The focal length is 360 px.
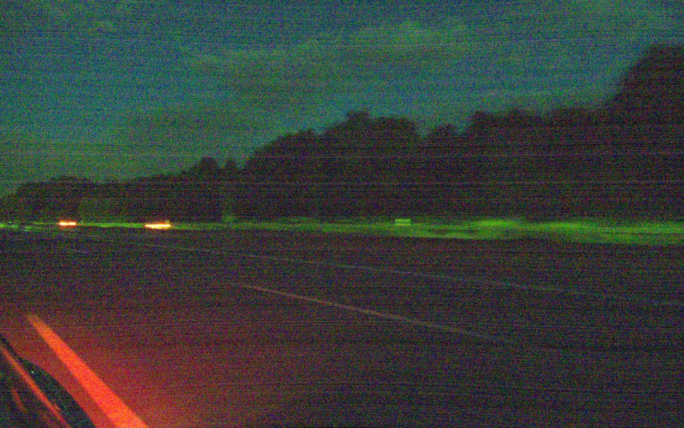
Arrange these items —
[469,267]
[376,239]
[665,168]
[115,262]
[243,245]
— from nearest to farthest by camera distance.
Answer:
[469,267], [376,239], [115,262], [243,245], [665,168]

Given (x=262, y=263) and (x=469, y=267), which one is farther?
(x=262, y=263)

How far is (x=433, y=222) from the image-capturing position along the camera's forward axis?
114 feet

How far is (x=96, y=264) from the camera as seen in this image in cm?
1214

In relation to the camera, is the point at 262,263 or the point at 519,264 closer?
the point at 519,264

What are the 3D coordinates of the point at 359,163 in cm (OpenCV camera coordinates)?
(397, -842, 6276)

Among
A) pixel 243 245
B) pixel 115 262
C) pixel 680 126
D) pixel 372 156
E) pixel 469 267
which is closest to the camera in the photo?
pixel 469 267

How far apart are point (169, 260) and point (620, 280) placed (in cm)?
1315

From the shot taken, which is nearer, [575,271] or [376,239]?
[575,271]

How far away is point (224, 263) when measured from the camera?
11.9 m

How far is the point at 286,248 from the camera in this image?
14418mm

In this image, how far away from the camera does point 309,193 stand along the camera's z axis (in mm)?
69238

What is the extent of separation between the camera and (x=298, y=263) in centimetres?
1138

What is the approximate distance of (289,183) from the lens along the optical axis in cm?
7890

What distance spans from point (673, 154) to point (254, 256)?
39.8 metres

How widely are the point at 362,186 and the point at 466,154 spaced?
1961 centimetres

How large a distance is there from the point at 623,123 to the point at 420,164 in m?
27.7

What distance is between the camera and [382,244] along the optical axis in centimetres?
1137

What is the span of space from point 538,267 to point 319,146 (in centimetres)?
6954

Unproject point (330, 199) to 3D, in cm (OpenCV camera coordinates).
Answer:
(-115, -251, 7030)

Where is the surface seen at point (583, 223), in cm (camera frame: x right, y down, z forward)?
(1850, 77, 2666)

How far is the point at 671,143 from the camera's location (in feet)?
112

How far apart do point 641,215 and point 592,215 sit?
9.91ft
